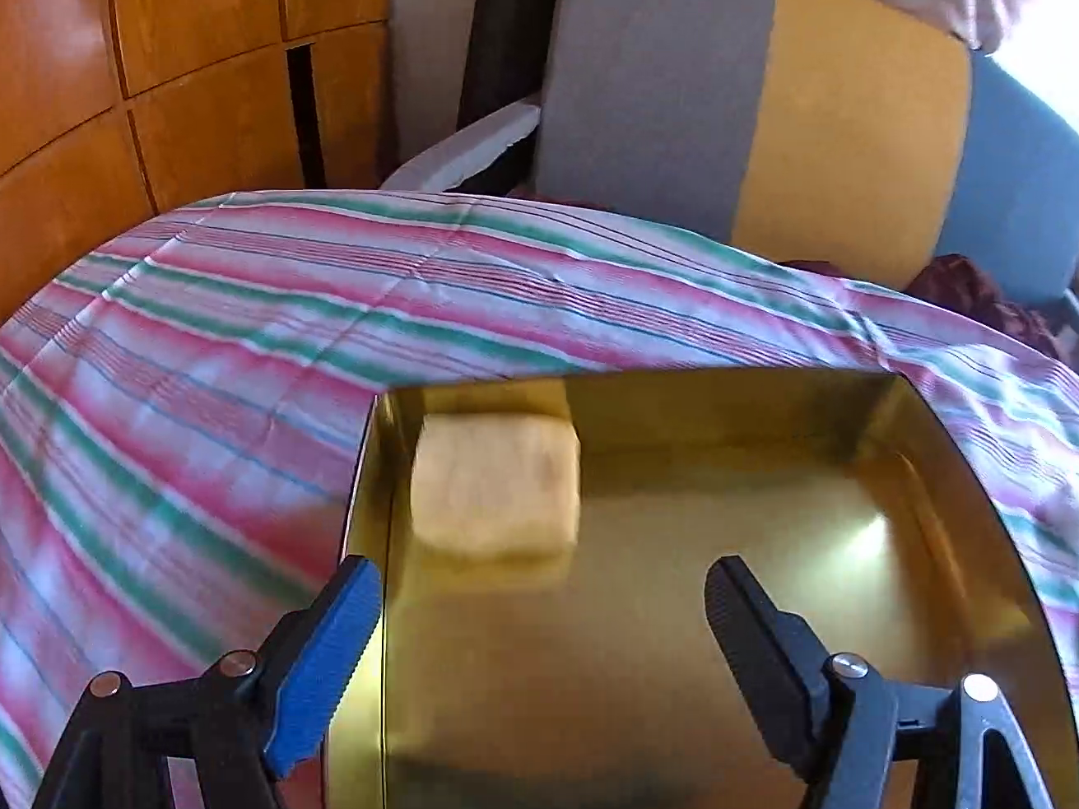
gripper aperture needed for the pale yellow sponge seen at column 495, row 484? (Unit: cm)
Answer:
6.4
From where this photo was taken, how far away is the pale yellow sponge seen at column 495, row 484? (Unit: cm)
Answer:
18.8
